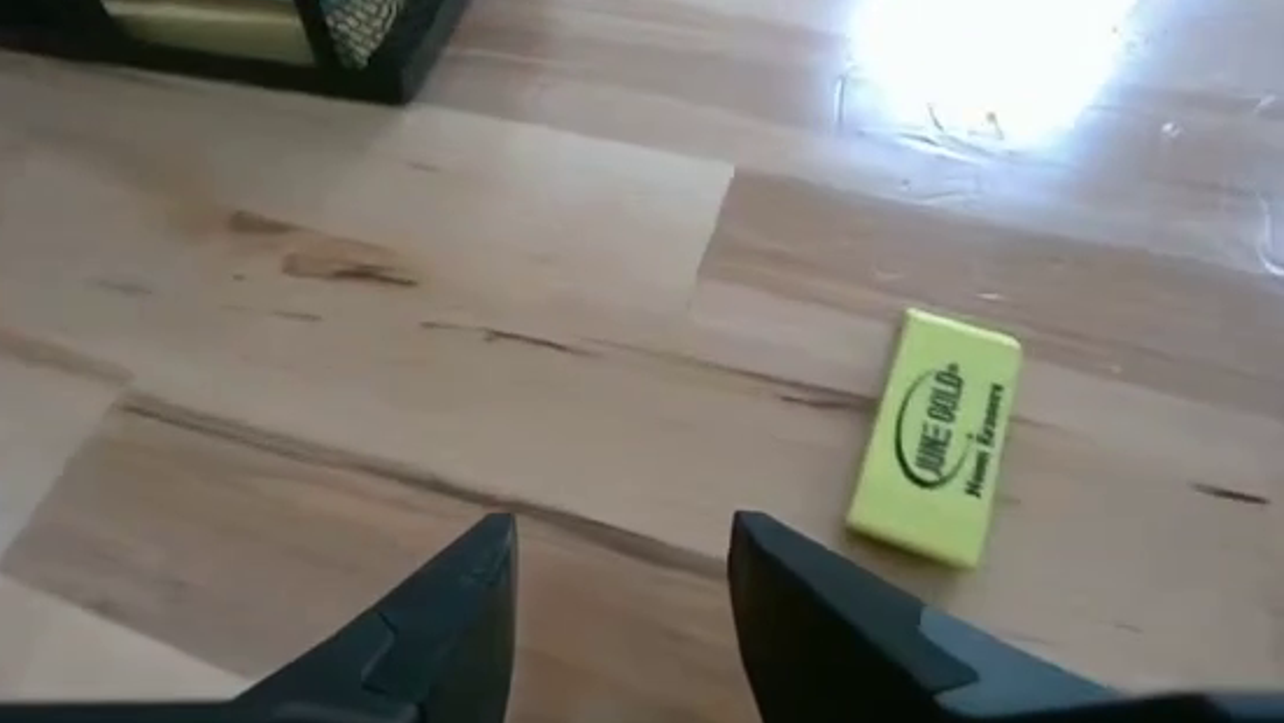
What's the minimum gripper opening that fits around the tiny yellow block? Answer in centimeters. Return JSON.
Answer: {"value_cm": 2.1}
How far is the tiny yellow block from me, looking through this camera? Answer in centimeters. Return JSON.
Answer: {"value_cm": 13.0}
